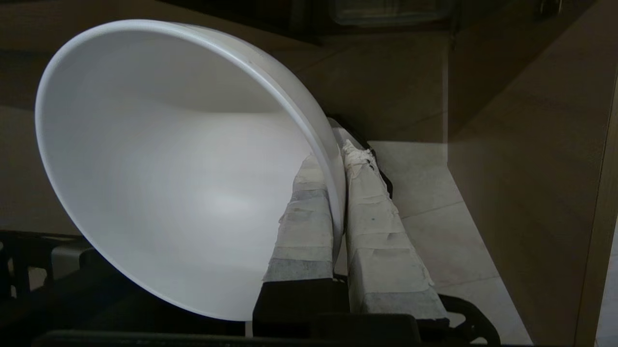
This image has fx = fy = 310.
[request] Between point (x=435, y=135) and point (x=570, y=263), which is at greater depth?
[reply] Point (x=435, y=135)
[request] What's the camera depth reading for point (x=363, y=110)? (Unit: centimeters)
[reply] About 107.9 centimeters
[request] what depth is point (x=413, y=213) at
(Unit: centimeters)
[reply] About 115.0 centimeters
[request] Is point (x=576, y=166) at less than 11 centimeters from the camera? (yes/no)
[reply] No
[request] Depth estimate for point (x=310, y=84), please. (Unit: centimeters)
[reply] About 108.2 centimeters
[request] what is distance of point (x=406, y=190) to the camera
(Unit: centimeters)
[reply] About 112.9 centimeters
